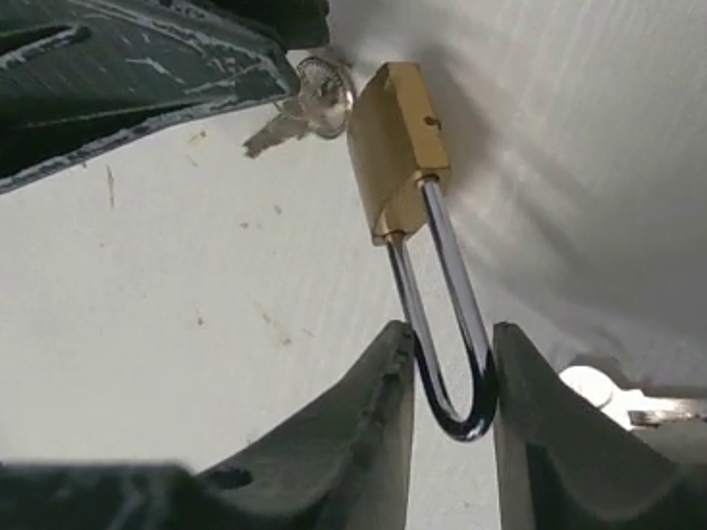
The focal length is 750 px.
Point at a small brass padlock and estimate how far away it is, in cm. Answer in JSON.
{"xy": [395, 145], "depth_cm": 14.7}
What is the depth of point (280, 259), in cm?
20.8
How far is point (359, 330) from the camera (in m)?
0.196
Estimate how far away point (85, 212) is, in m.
0.269
